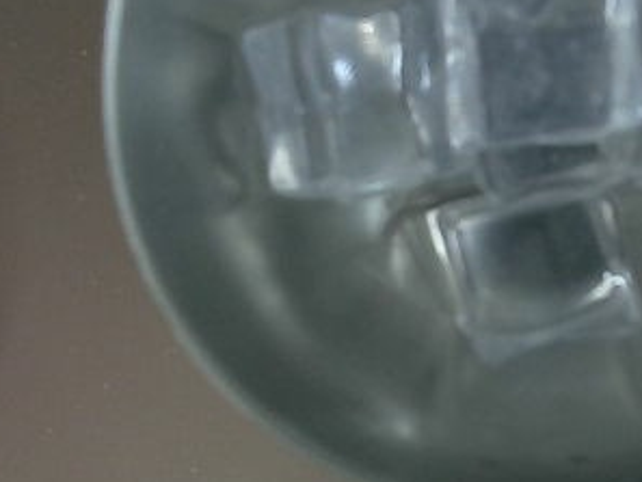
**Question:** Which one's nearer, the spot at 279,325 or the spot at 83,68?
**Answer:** The spot at 279,325

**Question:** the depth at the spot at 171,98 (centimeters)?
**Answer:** ~17.3cm

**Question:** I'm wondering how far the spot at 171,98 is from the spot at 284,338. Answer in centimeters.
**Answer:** ~4.9cm

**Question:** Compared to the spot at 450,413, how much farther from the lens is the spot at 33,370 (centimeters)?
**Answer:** ~21.9cm

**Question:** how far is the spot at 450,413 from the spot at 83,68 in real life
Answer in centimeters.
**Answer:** ~21.0cm

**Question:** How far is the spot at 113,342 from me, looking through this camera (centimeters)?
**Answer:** ~34.3cm

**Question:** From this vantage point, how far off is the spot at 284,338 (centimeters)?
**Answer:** ~15.0cm

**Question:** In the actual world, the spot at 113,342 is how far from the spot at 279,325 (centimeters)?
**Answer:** ~20.4cm

